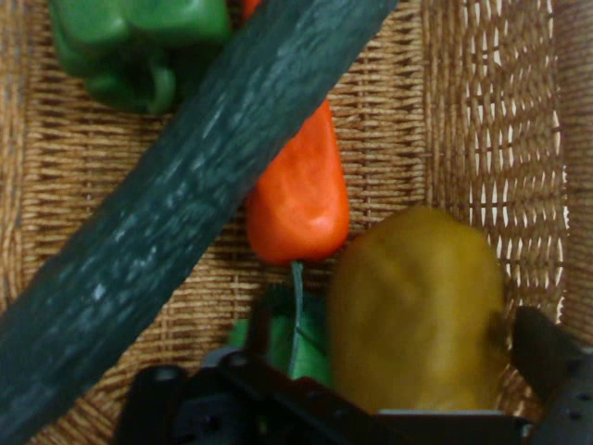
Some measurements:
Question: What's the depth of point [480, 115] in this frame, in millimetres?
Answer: Around 238 millimetres.

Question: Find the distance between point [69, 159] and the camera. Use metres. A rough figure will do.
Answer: Around 0.24 metres.

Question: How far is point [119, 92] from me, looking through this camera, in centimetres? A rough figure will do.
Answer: Around 23 centimetres.

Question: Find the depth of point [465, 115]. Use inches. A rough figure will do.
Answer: Around 10 inches.

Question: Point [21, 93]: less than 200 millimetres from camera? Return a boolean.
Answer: False

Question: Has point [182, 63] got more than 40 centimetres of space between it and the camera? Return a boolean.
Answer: False

